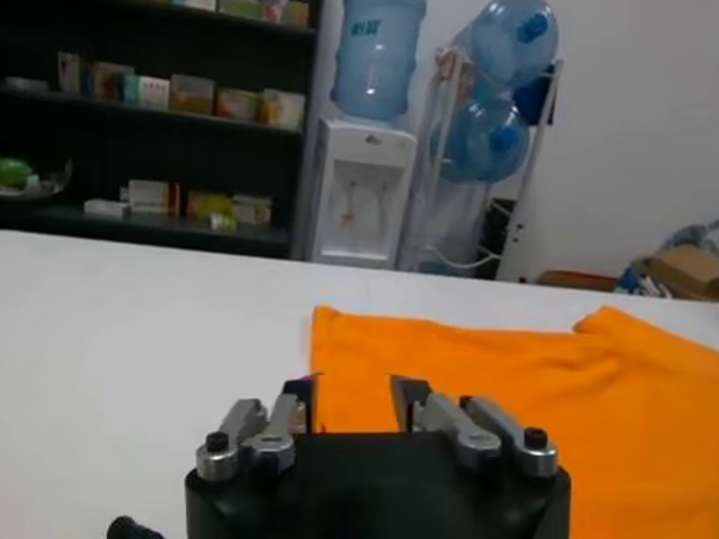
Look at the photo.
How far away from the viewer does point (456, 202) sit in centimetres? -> Its depth is about 209cm.
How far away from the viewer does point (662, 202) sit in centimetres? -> Its depth is about 225cm.
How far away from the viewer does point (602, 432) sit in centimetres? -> Its depth is about 39cm.
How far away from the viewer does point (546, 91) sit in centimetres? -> Its depth is about 163cm.
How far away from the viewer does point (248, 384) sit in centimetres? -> Its depth is about 37cm.
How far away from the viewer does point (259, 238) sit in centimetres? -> Its depth is about 171cm.
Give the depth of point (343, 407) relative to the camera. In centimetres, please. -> That's 36cm.
